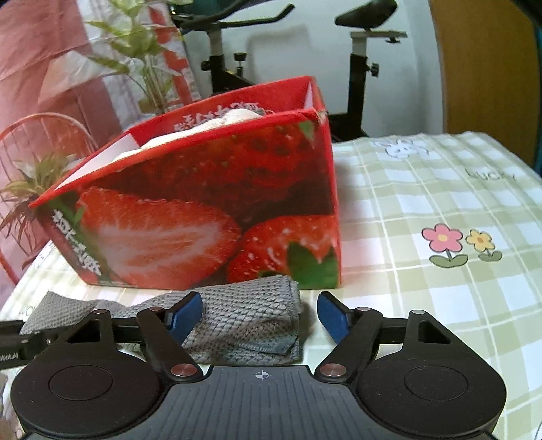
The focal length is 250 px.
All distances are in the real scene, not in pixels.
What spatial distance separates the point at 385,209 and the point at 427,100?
886 millimetres

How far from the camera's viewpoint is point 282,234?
155mm

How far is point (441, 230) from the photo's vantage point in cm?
19.0

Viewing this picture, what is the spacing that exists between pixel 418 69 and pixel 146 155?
1.181 meters

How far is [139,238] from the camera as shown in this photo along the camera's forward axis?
7.23 inches

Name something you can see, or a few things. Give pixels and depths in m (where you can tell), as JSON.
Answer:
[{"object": "box", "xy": [203, 217], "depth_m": 0.156}, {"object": "wooden door", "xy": [488, 68]}]

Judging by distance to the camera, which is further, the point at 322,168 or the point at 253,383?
the point at 322,168

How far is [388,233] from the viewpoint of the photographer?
209 mm

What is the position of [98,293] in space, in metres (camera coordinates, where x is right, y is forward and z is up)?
(-0.192, 0.254, -0.069)

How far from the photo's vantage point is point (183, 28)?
2.121 ft

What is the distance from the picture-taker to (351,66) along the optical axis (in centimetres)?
70.5

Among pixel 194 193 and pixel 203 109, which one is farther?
pixel 203 109

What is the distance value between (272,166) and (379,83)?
117.2 centimetres

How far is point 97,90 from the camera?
55.0 centimetres

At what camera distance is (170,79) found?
77.9 centimetres

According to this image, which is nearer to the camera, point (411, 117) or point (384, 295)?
point (384, 295)

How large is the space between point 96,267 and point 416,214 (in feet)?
1.113

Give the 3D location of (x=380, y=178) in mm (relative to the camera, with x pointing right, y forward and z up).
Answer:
(150, 281, 72)
